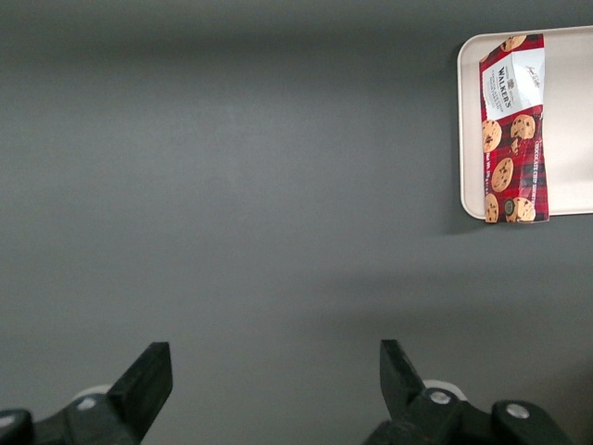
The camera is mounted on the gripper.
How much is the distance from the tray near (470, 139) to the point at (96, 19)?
~0.589 metres

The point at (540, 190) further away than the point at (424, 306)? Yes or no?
no

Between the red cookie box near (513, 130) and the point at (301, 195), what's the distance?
~0.303 metres

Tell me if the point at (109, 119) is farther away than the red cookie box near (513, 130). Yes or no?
yes

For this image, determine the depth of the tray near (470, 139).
~0.536 metres

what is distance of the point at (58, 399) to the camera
~0.592 metres

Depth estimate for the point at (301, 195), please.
~0.551 metres

